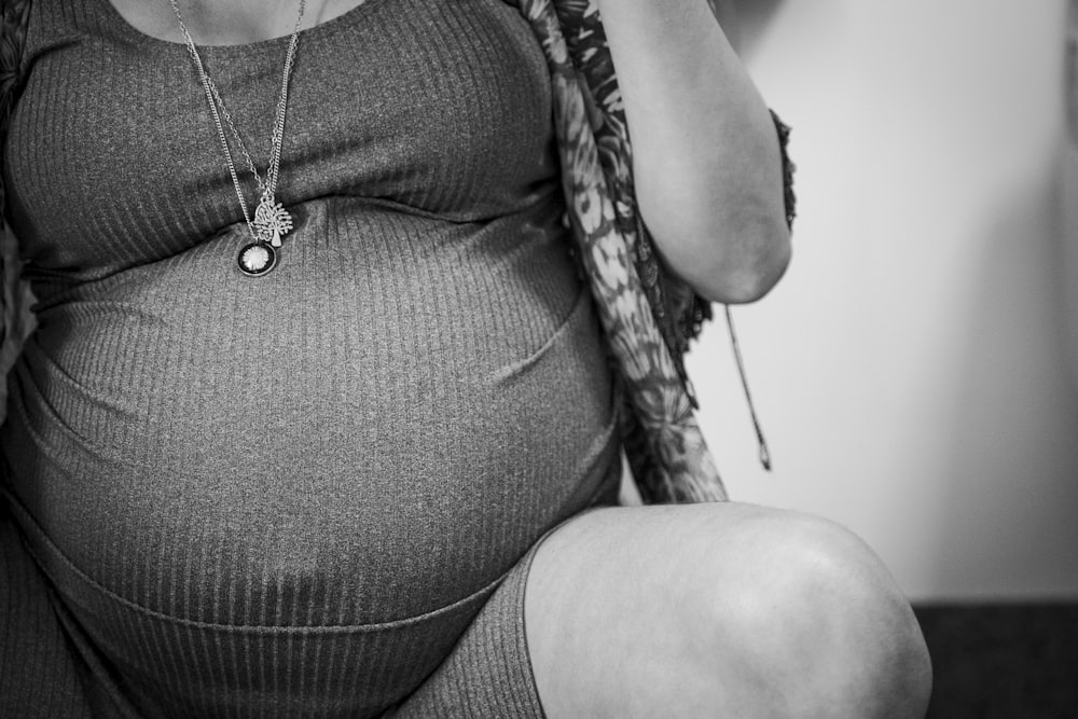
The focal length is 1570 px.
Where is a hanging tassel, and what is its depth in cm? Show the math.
Position in the image: (748, 393)
Edge pixels: (724, 305), (768, 469)
Size in the image = sqrt((768 - 724)^2 + (469 - 305)^2) = 170 px
True size ≈ 10.5 cm
Distance from the camera = focal length * true size / size in the image = 1570 * 10.5 / 170 = 97.0 cm
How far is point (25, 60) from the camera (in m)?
0.888
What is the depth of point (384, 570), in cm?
79.6
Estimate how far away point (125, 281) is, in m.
0.873
